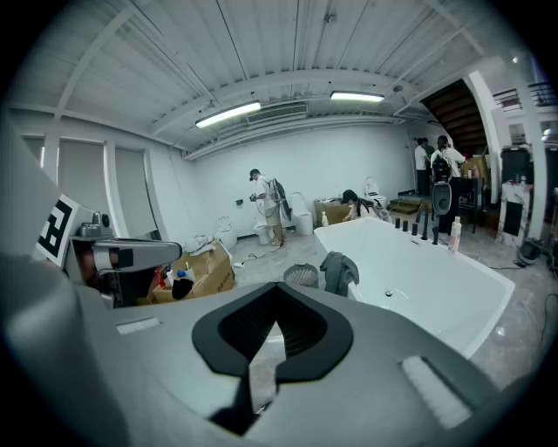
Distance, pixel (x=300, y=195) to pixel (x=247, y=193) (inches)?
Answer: Just about 52.8 in.
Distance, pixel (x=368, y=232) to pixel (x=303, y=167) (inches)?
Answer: Just about 92.2 in.
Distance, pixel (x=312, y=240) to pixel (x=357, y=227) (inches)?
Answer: Just about 46.5 in.
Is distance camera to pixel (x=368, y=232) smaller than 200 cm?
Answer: Yes
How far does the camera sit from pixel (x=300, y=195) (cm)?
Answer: That's 309.8 cm.
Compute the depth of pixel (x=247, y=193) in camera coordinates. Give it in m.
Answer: It's roughly 3.279 m from the lens.
